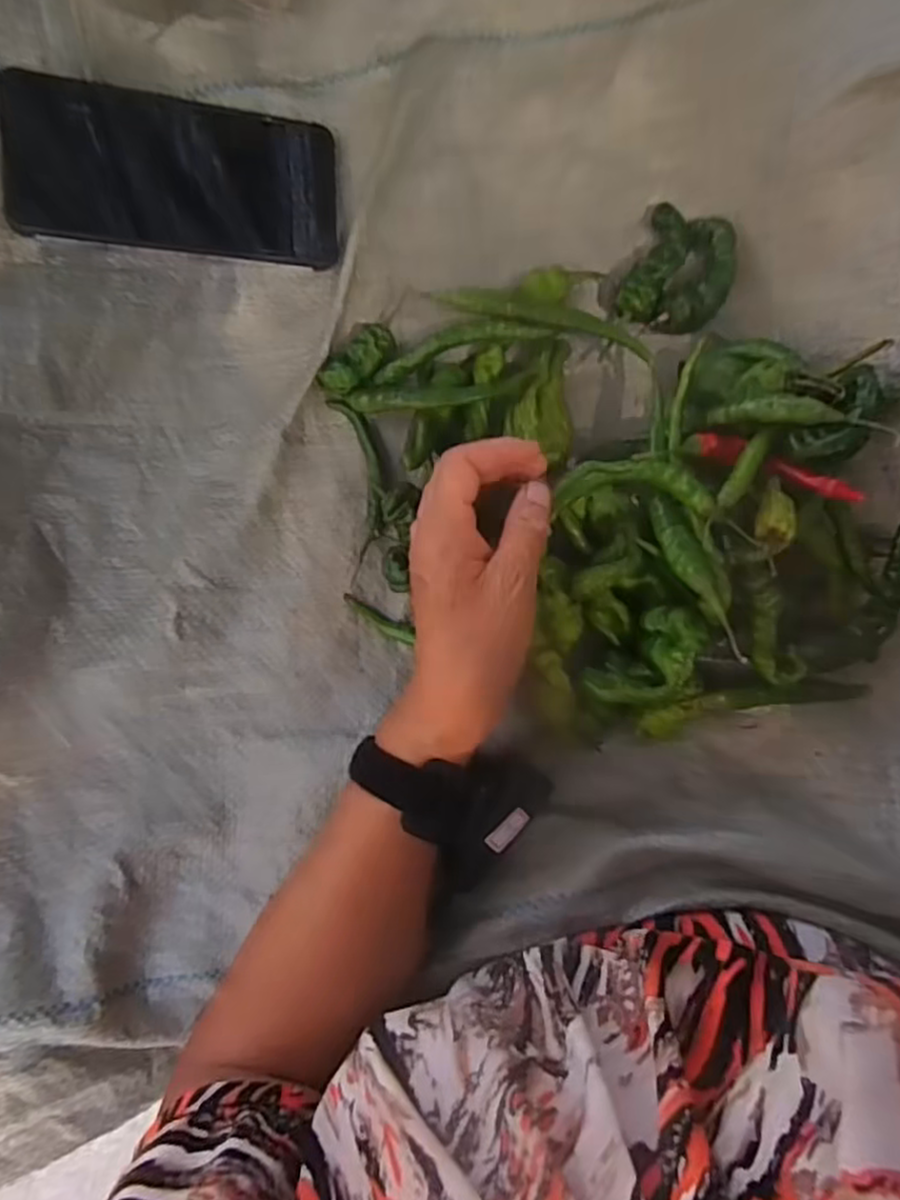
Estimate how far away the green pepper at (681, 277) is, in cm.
40.9
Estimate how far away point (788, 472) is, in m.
0.355
